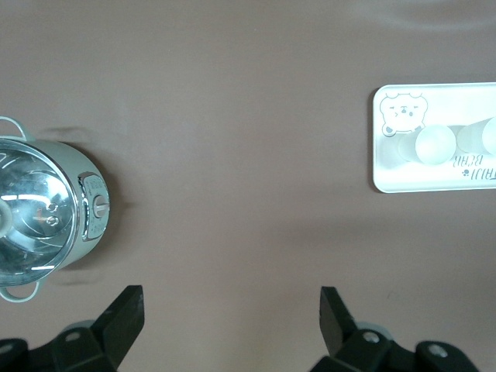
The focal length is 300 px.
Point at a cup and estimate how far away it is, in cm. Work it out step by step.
Position in the image: (434, 145)
Edge pixels: (398, 144), (456, 144)
Apparent size = 456 − 398 = 58 px
Actual size ≈ 10.5 cm
Distance = focal length × actual size ÷ apparent size = 300 × 10.5 ÷ 58 = 54.3 cm
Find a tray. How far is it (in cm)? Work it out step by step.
Position in the image: (434, 176)
Edge pixels: (434, 84), (434, 191)
Apparent size = 191 − 84 = 107 px
Actual size ≈ 22.3 cm
Distance = focal length × actual size ÷ apparent size = 300 × 22.3 ÷ 107 = 62.5 cm
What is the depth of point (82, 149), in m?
0.604
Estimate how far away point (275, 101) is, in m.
0.612
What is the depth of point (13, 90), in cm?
58.9
